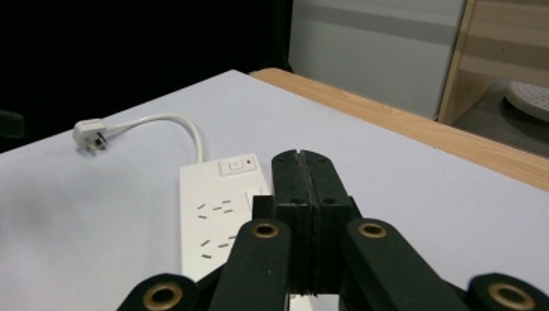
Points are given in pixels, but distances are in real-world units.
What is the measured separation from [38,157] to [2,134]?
0.132m

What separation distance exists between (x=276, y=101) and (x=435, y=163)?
0.250 metres

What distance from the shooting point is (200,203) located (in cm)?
30.2

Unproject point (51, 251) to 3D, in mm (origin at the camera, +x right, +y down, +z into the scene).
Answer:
(-206, 89, 296)

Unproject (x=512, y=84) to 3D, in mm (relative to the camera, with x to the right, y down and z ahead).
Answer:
(1165, -346, 1604)

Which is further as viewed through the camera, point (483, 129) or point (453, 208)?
point (483, 129)

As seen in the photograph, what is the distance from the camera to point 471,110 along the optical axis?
1.655 metres

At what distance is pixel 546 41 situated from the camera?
1.087 m

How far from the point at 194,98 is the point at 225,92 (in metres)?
0.054

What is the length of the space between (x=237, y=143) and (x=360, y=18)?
1.285m

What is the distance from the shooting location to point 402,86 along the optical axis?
4.815ft

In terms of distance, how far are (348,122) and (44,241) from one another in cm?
37.6

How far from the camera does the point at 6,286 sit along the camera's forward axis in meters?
0.268

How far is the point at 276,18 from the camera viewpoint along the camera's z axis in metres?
1.424

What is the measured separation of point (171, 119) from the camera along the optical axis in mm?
488

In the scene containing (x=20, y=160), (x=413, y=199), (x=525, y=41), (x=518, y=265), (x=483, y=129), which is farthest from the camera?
(x=483, y=129)

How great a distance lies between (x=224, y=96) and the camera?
0.543 metres

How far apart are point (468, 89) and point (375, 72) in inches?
17.10

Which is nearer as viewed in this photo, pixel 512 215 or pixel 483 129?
pixel 512 215

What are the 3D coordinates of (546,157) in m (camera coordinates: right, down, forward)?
(1.098, 0.006, 1.322)

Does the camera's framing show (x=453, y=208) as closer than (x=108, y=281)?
No

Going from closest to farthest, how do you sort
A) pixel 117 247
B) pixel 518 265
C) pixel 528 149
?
pixel 518 265 < pixel 117 247 < pixel 528 149

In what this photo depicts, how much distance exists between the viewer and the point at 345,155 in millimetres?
390
